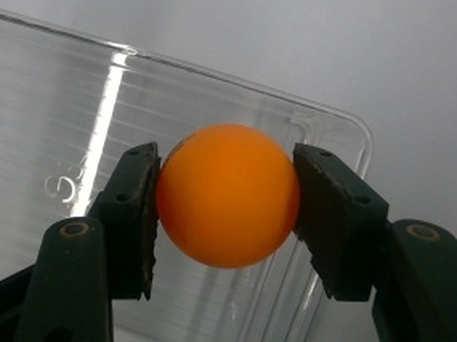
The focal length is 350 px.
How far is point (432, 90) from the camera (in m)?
0.177
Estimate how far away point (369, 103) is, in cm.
18.1
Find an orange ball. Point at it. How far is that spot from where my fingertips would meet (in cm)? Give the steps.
Where the fingertips would meet: pixel (225, 172), depth ≈ 11.4 cm
Orange ball: pixel (226, 190), depth ≈ 7.5 cm
Ahead = object depth − fingertip depth = 7.5 − 11.4 = -3.9 cm
Right of the fingertips ≈ -0.3 cm
Down from the fingertips ≈ 0.1 cm
Total distance = √(ahead² + right² + down²) = √((-3.9)² + (-0.3)² + 0.1²) = 3.9 cm
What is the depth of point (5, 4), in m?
0.199
